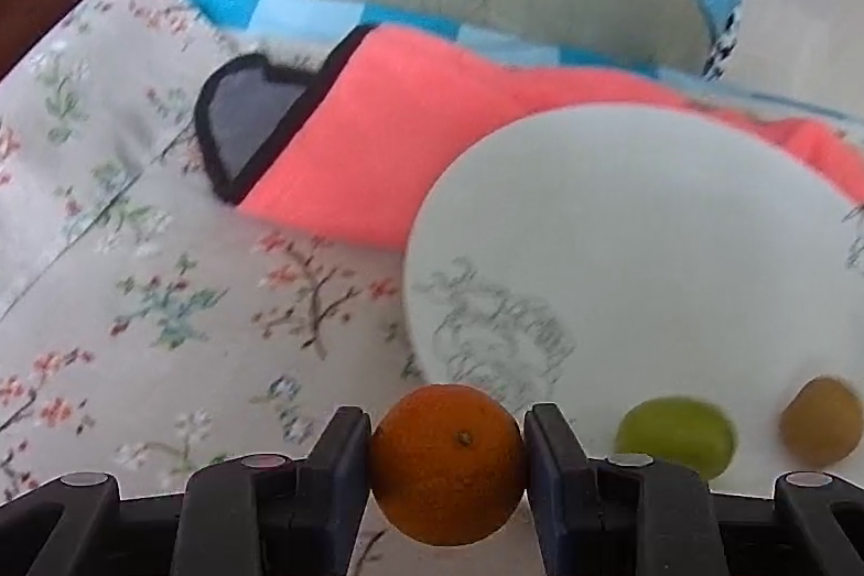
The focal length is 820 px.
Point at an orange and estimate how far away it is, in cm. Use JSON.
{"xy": [443, 458], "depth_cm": 13.1}
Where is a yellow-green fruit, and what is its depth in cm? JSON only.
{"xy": [670, 428], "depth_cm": 22.7}
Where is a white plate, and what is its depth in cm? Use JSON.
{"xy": [603, 259], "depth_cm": 29.9}
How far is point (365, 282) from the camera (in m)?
0.291
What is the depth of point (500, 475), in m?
0.130
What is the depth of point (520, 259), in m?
0.290
